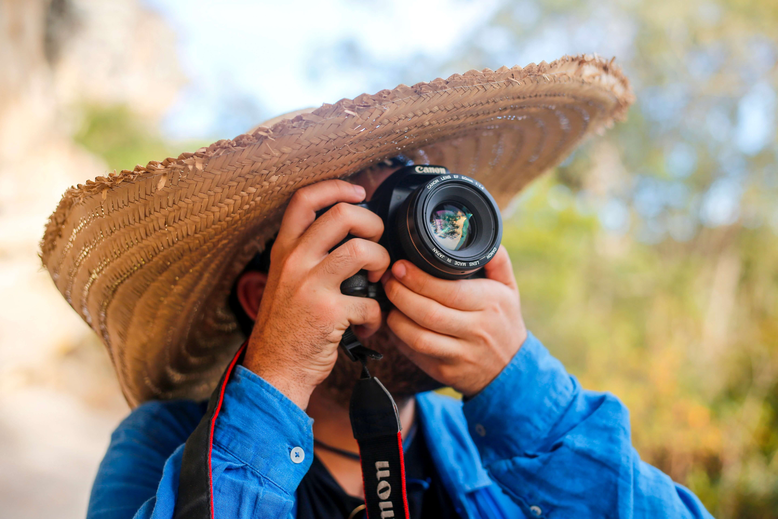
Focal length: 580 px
1. Let me know the depth of the dslr camera at <432, 226>. In centimeters, please. Just the number.
46.6
2. What's the range from the camera to the black cord necklace at <337, 451>? In centimeters, please. Just the number.
56.0
3. Estimate the distance from the camera to the lens glass element at <451, 226>. In centimeters, please. Just the number.
47.6
4. How far back from the lens is the shirt cuff at <264, 429>? In centimeters, please. Just the number.
42.6
5. please estimate depth for the spot at <531, 75>
In centimeters, please. Just the number.
44.1
6. how far between the lens glass element at <451, 226> and the black cord necklace at <337, 451>
In centimeters, please. Just the number.
25.0
7. What distance separates the spot at <349, 117> from the camera? In centimeters, please. Just the number.
39.4
